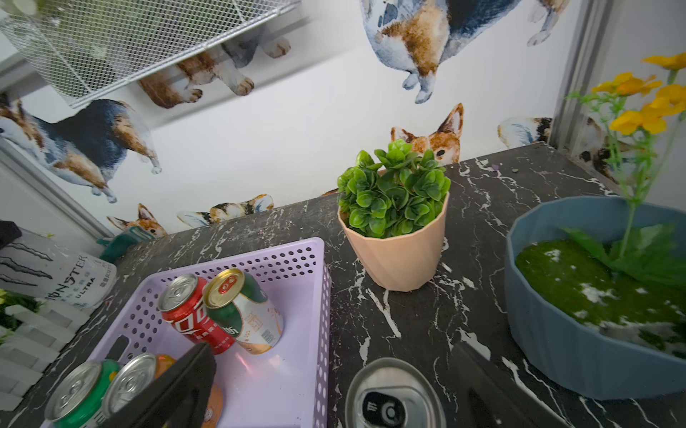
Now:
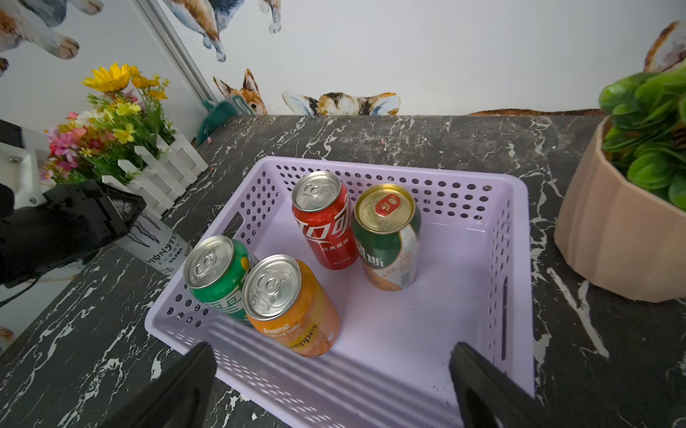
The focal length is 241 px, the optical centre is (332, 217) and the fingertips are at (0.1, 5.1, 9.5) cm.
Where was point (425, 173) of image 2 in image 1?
[270, 251]
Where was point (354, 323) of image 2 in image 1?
[237, 396]
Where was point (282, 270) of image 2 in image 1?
[143, 367]
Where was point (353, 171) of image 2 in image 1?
[222, 265]
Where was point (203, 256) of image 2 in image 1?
[69, 387]
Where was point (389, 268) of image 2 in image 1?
[244, 332]
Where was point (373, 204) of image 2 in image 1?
[217, 287]
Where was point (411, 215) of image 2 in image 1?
[241, 286]
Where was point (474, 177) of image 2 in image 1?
[298, 244]
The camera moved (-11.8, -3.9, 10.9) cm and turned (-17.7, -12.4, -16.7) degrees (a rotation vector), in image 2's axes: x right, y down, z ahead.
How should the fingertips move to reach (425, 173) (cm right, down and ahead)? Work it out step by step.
Match in image 1: (270, 251)
Lens distortion: small
Corrected for the turn = (270, 251) rotated by (17.7, 12.4, 16.7) degrees = (327, 165)
Shift in x = 327 − 425 = -98 px
Pixels from centre = 327 − 332 = -5 px
Depth = (focal length × move right − pixels from centre × move ahead) ÷ shift = (241 × (-11.8) − (-5) × 10.9) ÷ (-98) = (-2843.8 − (-54.5)) ÷ (-98) = -2789.3 ÷ (-98) = 28.5 cm
Right of the camera ≈ 11.0 cm
Down from the camera ≈ -4.8 cm
From the fingertips = (right, down, depth) − fingertips = (11.0, -4.8, 28.5) − (0.1, 5.1, 9.5) = (10.9, -9.9, 19.0) cm
Between the fingers? no
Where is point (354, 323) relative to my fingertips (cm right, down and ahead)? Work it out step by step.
Match in image 1: (237, 396)
Lens distortion: small
Corrected for the turn = (237, 396) rotated by (17.7, 12.4, 16.7) degrees = (274, 273)
Shift in x = 274 − 354 = -80 px
Pixels from centre = 274 − 332 = -58 px
Depth = (focal length × move right − pixels from centre × move ahead) ÷ shift = (241 × (-11.8) − (-58) × 10.9) ÷ (-80) = (-2843.8 − (-632.2)) ÷ (-80) = -2211.6 ÷ (-80) = 27.6 cm
Right of the camera ≈ 2.6 cm
Down from the camera ≈ 11.4 cm
From the fingertips = (right, down, depth) − fingertips = (2.6, 11.4, 27.6) − (0.1, 5.1, 9.5) = (2.5, 6.3, 18.1) cm
Between the fingers? no
